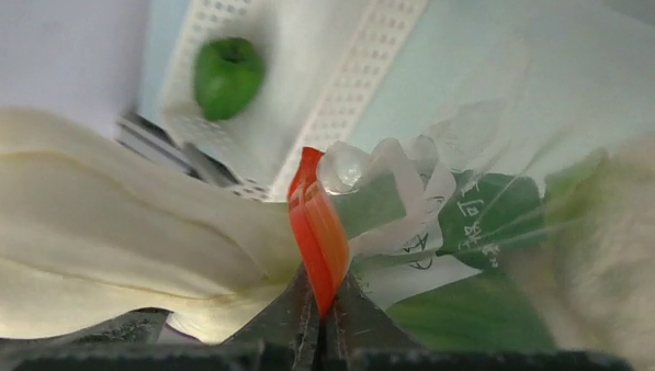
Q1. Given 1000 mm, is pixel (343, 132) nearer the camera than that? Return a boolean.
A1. true

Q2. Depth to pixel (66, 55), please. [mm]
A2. 676 mm

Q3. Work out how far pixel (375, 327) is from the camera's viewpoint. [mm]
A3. 86 mm

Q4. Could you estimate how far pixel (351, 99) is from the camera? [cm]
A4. 43.8 cm

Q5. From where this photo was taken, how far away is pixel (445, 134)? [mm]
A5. 410 mm

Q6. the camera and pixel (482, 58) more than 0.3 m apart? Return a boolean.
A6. true

